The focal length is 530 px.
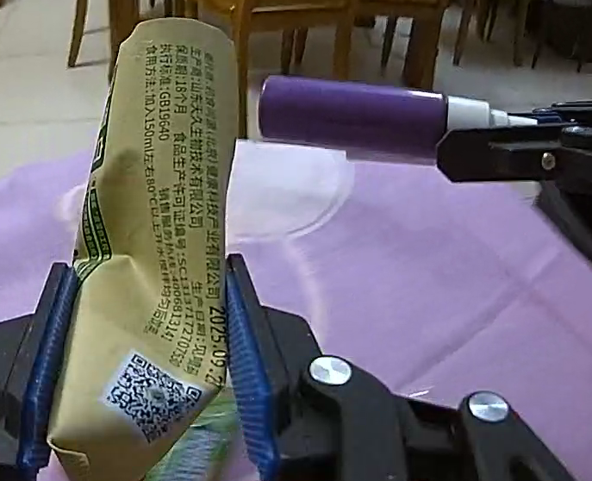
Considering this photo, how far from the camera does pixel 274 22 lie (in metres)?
1.530

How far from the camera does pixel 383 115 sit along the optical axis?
177 millimetres

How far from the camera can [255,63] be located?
2.254 m

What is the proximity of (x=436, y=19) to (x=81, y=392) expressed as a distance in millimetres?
2229

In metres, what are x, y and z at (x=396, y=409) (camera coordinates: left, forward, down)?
(-0.016, 0.076, 0.025)

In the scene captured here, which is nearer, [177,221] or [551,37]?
[177,221]

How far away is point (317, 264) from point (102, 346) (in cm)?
25.9

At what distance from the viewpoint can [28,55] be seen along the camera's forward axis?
2093mm

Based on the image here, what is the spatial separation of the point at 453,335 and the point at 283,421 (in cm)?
26.2

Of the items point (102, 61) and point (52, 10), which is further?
point (52, 10)

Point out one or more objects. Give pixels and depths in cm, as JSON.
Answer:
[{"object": "green gum pack", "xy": [186, 476], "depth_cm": 21.0}]

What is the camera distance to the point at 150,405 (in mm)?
90

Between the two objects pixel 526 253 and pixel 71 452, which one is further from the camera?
pixel 526 253

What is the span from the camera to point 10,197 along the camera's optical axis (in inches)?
13.00

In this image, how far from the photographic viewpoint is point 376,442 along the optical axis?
2.71 inches

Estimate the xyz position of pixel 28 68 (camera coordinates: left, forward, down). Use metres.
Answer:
(1.140, 2.001, -0.735)

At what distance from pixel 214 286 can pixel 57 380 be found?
39 mm

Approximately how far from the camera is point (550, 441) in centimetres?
26.6
